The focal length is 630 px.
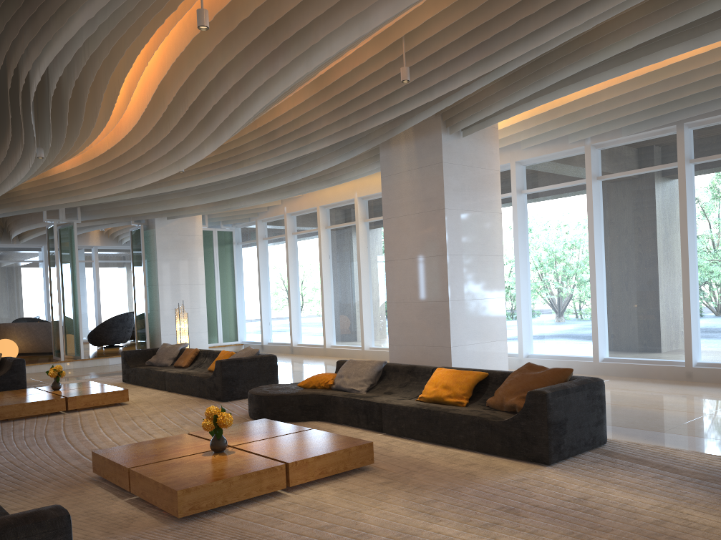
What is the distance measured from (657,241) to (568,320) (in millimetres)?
1868

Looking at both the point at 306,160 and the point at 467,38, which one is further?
the point at 306,160

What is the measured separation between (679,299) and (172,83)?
728 cm

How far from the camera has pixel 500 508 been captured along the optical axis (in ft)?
12.6

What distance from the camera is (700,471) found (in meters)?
4.36

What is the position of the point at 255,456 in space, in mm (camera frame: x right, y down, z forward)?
(-767, 1371, 4615)

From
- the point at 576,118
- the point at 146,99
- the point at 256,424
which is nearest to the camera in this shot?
the point at 256,424

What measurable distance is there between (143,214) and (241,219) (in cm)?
260

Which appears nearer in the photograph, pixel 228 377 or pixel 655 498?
pixel 655 498

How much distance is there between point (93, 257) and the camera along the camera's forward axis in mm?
22351

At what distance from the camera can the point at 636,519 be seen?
3528mm

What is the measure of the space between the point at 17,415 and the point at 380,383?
4605mm

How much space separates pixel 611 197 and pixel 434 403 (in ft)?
17.4

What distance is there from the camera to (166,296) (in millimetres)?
15990

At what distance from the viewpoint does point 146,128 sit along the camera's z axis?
9364 mm

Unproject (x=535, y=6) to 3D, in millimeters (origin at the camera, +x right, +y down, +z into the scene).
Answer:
(1452, -2183, 5363)

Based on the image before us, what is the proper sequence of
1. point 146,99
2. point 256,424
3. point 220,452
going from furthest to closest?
point 146,99 → point 256,424 → point 220,452

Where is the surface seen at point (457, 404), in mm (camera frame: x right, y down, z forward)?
(905, 1250, 5815)

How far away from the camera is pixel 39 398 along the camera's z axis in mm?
8318

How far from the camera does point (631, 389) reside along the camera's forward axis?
805cm

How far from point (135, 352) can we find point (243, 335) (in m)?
6.64

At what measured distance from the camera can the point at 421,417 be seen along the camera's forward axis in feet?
18.6

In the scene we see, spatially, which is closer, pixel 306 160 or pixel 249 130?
pixel 249 130
